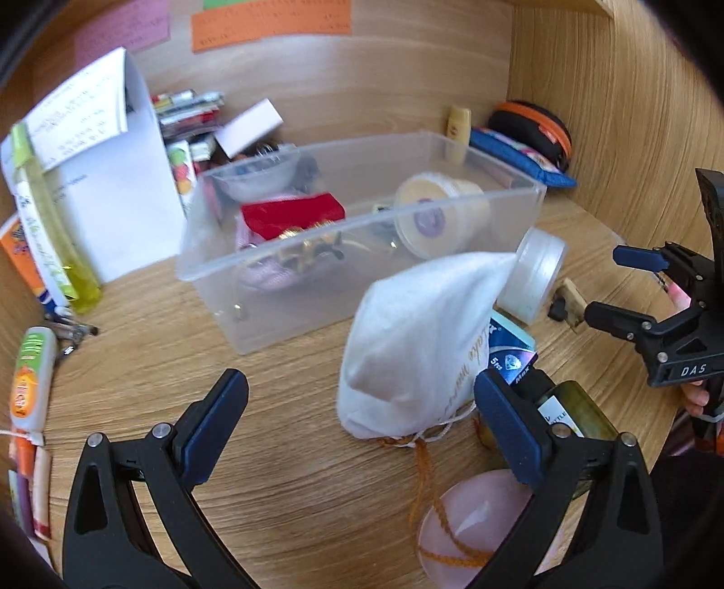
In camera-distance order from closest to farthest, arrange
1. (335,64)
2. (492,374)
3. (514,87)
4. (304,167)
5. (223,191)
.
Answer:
1. (492,374)
2. (223,191)
3. (304,167)
4. (335,64)
5. (514,87)

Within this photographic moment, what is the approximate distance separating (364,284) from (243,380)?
93 mm

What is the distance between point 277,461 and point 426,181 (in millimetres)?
199

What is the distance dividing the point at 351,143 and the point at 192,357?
239 mm

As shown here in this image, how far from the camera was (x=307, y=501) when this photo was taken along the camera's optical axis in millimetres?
103

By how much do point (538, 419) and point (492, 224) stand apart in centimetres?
15.2

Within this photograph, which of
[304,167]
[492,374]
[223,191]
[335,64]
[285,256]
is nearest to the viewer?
[492,374]

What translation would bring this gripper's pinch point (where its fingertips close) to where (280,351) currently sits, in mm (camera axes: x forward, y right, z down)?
(36, -51, 2)

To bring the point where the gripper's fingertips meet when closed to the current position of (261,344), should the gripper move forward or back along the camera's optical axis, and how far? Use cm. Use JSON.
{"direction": "forward", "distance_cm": 3.3}

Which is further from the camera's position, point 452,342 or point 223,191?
point 223,191

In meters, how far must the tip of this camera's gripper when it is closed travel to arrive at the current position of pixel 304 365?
0.046

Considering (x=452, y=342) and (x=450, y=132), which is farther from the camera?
(x=450, y=132)

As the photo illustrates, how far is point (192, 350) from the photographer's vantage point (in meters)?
0.163

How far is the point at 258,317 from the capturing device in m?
0.147

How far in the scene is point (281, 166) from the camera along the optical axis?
0.240 meters

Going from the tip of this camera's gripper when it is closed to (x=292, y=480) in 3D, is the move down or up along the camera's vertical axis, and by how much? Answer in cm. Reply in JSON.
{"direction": "down", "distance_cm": 5.7}

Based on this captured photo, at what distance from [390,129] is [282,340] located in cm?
36.4

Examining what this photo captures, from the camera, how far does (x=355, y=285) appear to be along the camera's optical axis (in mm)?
165

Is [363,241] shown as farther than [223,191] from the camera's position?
No

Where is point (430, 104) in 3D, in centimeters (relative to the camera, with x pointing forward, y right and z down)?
(37.0, 11.1, -30.6)

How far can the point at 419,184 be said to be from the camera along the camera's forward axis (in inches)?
7.50

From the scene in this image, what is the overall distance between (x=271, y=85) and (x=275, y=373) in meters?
0.341

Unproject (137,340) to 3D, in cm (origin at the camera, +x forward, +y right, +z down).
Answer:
(16.5, -17.8, 3.8)

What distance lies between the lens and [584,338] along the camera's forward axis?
16.6cm

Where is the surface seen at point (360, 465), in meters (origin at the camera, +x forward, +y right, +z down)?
(0.118, -0.001, 0.085)

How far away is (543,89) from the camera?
306mm

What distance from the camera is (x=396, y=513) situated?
9.9cm
